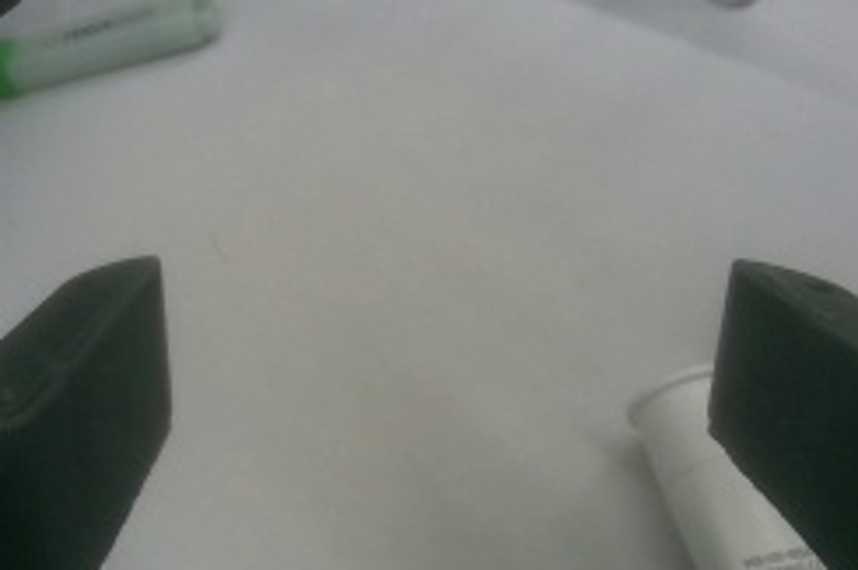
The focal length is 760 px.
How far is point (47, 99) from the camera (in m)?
0.29
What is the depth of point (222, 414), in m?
0.19
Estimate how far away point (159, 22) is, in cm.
29.0
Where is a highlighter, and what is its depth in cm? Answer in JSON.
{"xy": [131, 36], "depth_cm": 29.1}
